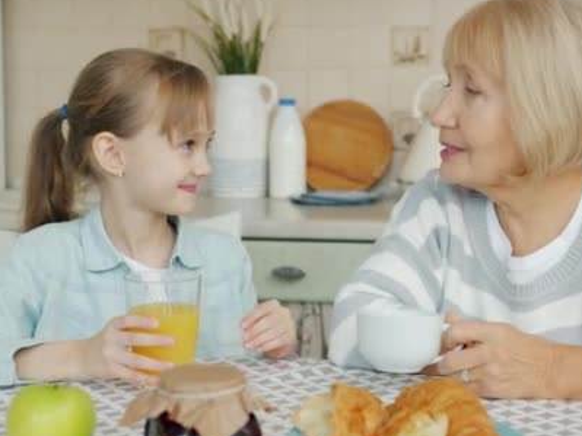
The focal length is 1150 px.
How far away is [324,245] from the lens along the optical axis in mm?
2437

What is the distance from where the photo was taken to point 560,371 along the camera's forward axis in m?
1.30

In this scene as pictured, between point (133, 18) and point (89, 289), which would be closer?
point (89, 289)

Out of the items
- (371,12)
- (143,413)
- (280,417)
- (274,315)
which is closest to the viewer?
(143,413)

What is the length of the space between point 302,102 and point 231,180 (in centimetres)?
29

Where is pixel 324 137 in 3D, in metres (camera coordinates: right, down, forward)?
(0.09, -0.20, 2.91)

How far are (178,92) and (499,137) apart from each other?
1.66 feet

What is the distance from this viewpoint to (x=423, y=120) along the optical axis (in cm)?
281

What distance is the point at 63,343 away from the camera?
138 cm

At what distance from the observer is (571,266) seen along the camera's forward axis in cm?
153

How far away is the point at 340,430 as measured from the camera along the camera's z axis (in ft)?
3.24

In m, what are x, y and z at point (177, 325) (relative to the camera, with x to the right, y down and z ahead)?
(-0.13, 0.12, 1.26)

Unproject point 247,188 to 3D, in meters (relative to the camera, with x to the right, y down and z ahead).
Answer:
(-0.11, -0.07, 2.84)

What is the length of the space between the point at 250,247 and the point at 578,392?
1.25 metres

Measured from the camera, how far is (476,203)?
1.65 metres

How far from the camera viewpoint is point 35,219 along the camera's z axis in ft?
6.12

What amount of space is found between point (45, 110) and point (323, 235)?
1027 millimetres

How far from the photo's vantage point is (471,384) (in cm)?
130

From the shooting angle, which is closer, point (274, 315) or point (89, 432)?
point (89, 432)

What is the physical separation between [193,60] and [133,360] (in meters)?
1.80

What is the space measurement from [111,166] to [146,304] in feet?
1.86

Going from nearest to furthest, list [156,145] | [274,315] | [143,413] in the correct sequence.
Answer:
[143,413] → [274,315] → [156,145]

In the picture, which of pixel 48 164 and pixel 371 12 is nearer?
pixel 48 164
